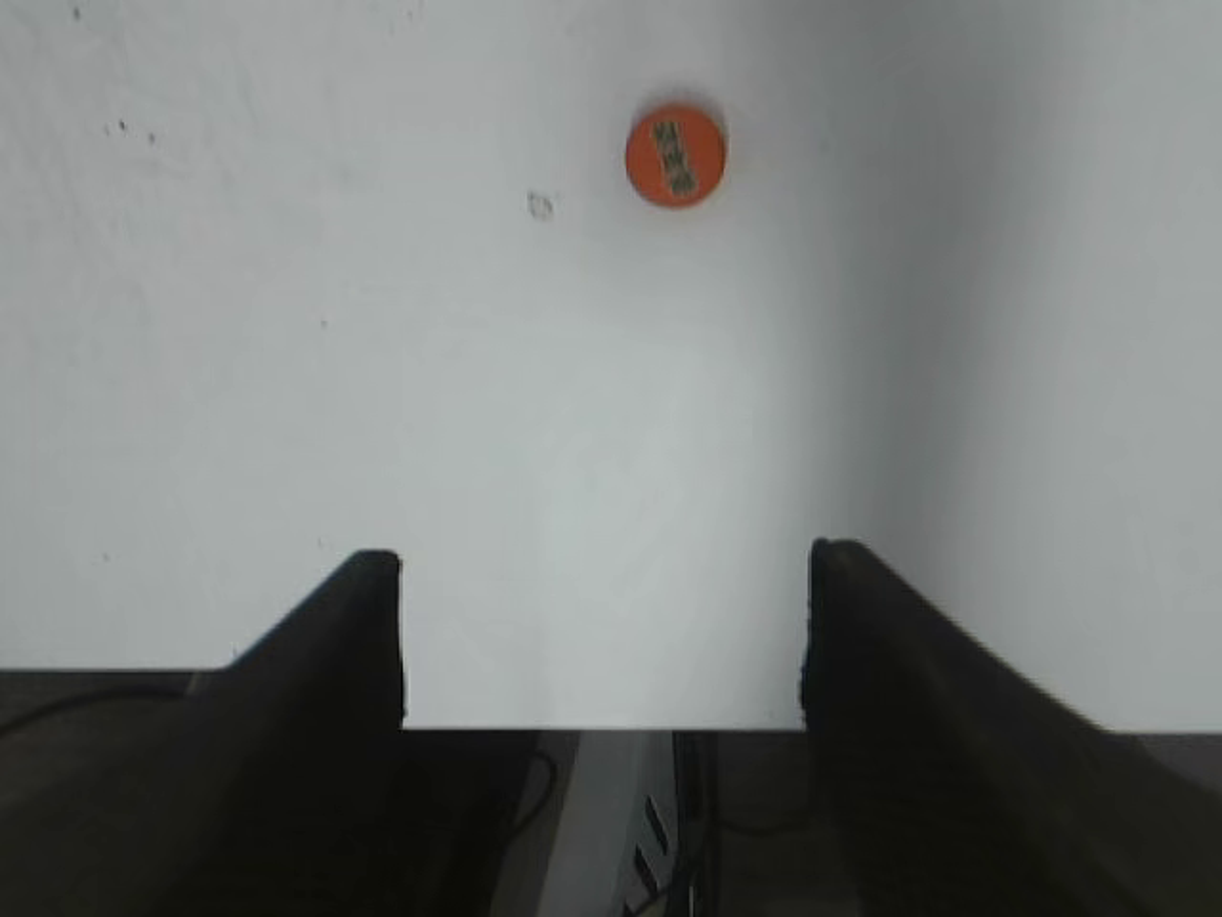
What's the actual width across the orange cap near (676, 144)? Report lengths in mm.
It's about 28 mm across.

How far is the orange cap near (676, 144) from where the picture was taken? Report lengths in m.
0.260 m from the camera.

